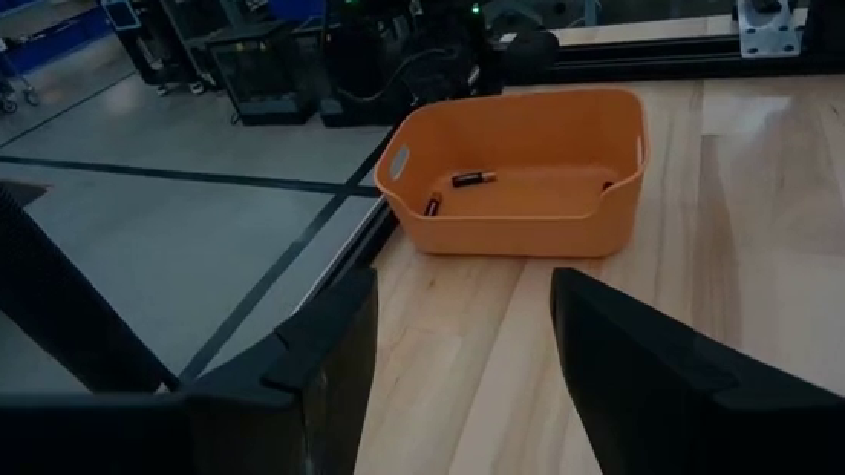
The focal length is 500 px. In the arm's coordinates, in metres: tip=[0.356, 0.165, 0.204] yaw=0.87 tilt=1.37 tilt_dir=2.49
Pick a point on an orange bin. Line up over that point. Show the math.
Orange bin: pixel (559, 140)
Going straight down, the gripper lands: below the picture
Error right in the picture ~ 0.085 m
Error up in the picture ~ 0.313 m
Picture right, in the arm's axes = (cos(yaw), sin(yaw)) = (cos(0.87), sin(0.87)) = (0.645, 0.764)
Picture up, in the arm's axes = (-sin(yaw), cos(yaw)) = (-0.764, 0.645)
Move = error right * picture right + error up * picture up = 0.085 * (0.645, 0.764) + 0.313 * (-0.764, 0.645) = (-0.184, 0.267) m
Goal = tip + move = (0.356, 0.165) + (-0.184, 0.267) = (0.172, 0.432) m
Distance to move = sqrt((-0.184)**2 + 0.267**2) = 0.324 m
Already lined up (within 0.02 m)? 0.324 >= 0.02, so no
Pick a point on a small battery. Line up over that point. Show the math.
Small battery: pixel (470, 178)
Going straight down, the gripper lands: below the picture
Error right in the picture ~ 0.003 m
Error up in the picture ~ 0.338 m
Picture right, in the arm's axes = (cos(yaw), sin(yaw)) = (cos(0.87), sin(0.87)) = (0.645, 0.764)
Picture up, in the arm's axes = (-sin(yaw), cos(yaw)) = (-0.764, 0.645)
Move = error right * picture right + error up * picture up = 0.003 * (0.645, 0.764) + 0.338 * (-0.764, 0.645) = (-0.256, 0.220) m
Goal = tip + move = (0.356, 0.165) + (-0.256, 0.220) = (0.100, 0.385) m
Distance to move = sqrt((-0.256)**2 + 0.220**2) = 0.338 m
Already lined up (within 0.02 m)? 0.338 >= 0.02, so no
